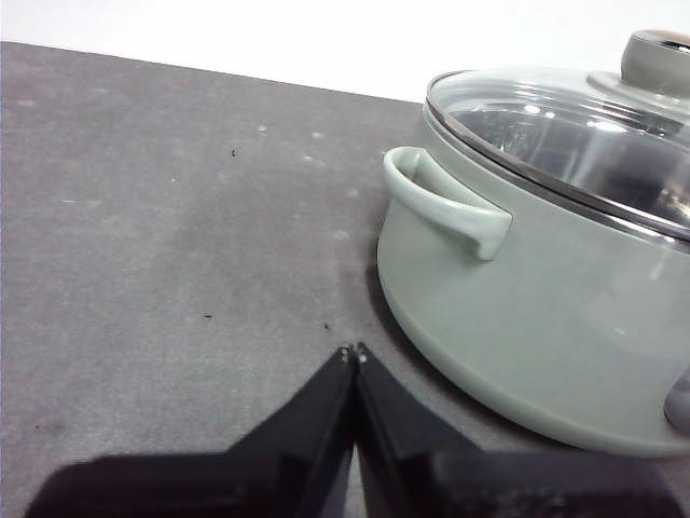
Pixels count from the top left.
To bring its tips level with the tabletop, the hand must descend 114 mm.
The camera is 210 mm above the tabletop.
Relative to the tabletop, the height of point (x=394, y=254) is 52 mm.
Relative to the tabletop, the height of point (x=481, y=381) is 28 mm.
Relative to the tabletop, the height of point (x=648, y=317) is 100 mm.
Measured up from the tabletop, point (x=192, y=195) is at 0 mm.
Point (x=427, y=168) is 116 mm above the tabletop.
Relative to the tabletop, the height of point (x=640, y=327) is 94 mm.
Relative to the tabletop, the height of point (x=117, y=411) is 0 mm.
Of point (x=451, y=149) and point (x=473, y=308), point (x=451, y=149) is higher.
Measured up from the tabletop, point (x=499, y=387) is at 32 mm.
